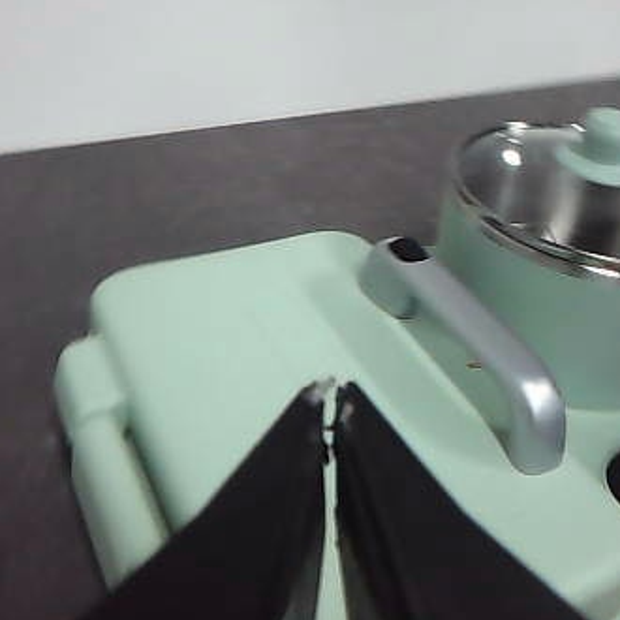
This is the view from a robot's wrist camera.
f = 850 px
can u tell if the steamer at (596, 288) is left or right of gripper To center on the steamer at (596, 288), the arm must translate right.
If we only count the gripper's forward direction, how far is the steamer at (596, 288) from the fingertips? The approach depth from the fingertips to the steamer at (596, 288) is about 25.8 cm.
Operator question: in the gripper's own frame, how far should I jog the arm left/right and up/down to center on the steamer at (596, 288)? Aligning the claw with the steamer at (596, 288) in gripper coordinates takes 12.4 cm right and 10.5 cm down.
